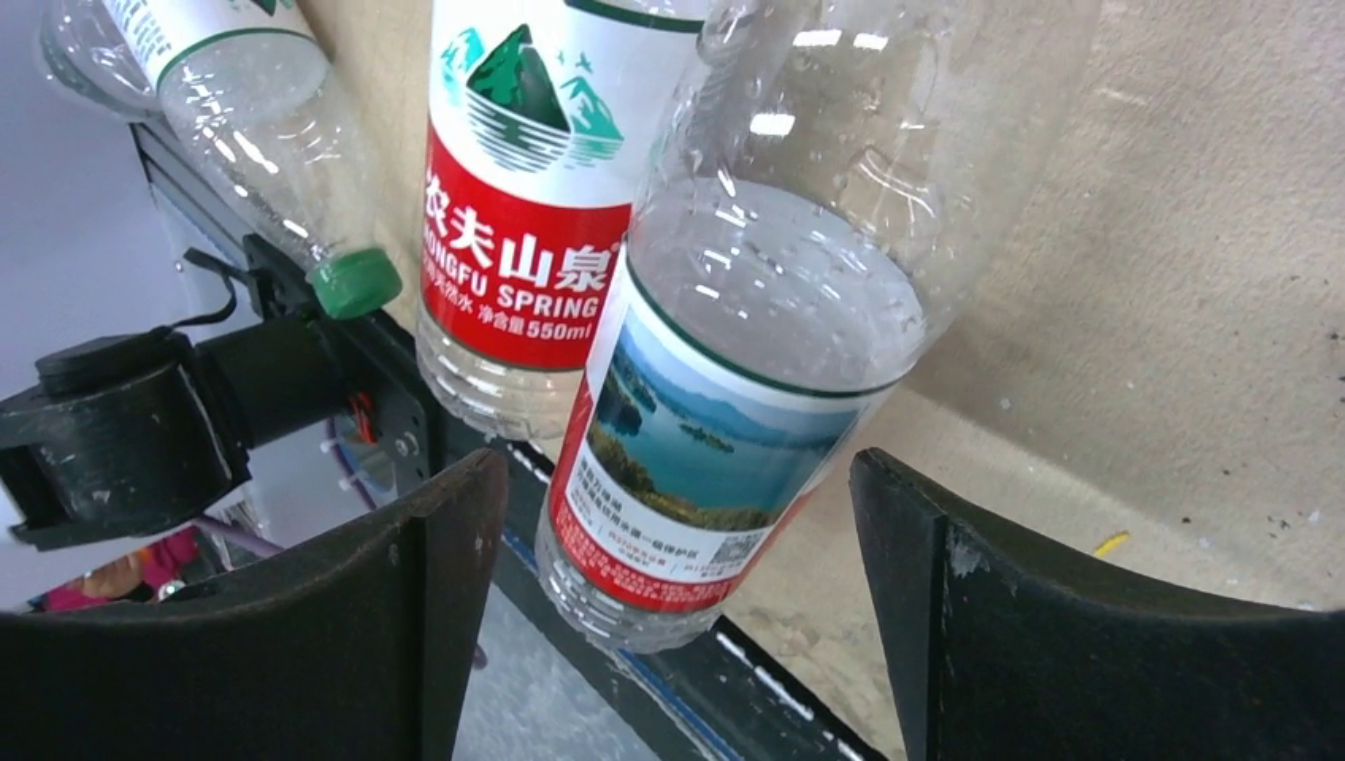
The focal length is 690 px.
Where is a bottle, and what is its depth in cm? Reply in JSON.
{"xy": [768, 333], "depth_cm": 11.2}
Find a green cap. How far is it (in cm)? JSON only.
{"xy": [357, 281], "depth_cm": 27.0}
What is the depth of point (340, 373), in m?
0.378
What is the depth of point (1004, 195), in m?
0.134
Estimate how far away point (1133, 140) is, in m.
0.116
